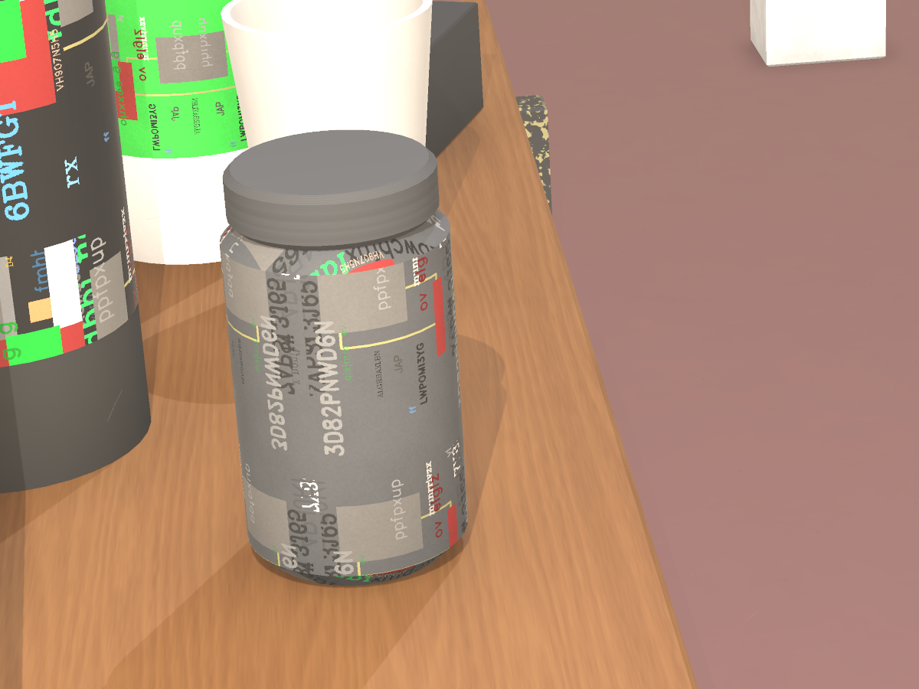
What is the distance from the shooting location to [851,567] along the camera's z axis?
2429 millimetres

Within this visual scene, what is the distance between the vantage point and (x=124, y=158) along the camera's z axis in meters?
0.940

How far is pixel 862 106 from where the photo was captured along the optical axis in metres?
3.665

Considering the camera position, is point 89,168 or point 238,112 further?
point 238,112

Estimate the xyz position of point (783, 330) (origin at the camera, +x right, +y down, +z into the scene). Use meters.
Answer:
(0.360, -0.016, 2.951)

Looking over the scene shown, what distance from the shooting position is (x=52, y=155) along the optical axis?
29.63 inches

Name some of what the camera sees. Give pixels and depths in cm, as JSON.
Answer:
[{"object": "jar", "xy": [344, 355], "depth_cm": 68.3}]

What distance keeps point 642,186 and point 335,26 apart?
251.4 cm

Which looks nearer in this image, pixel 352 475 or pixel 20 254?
pixel 352 475

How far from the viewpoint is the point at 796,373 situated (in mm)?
2841

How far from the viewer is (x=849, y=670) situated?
7.413ft

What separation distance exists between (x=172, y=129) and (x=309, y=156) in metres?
0.238

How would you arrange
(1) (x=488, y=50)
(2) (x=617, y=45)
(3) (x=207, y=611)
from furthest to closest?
(2) (x=617, y=45), (1) (x=488, y=50), (3) (x=207, y=611)

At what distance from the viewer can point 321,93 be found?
0.861 metres

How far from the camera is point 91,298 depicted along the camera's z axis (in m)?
0.776

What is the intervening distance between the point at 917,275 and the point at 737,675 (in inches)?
37.09

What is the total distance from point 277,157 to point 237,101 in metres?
0.235

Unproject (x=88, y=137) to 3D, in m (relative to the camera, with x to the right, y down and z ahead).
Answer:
(-0.106, -0.059, 0.763)
